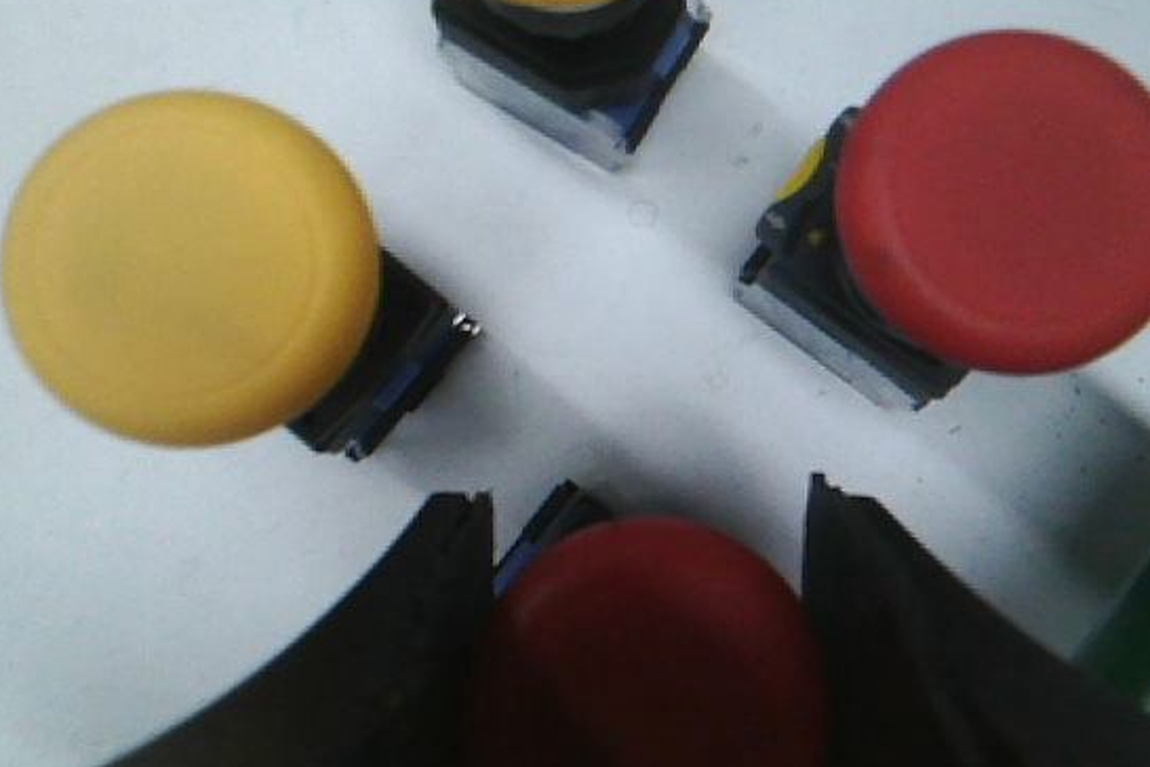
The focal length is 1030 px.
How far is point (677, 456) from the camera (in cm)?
18.2
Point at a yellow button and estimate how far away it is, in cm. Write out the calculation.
Position in the image: (190, 258)
Opposite edges: (3, 268), (378, 268)
Apparent size = 378 - 3 = 375 px
True size ≈ 3.8 cm
Distance = focal length · true size / apparent size = 1030 · 3.8 / 375 = 10.4 cm
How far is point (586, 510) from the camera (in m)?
0.165
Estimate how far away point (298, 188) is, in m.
0.108
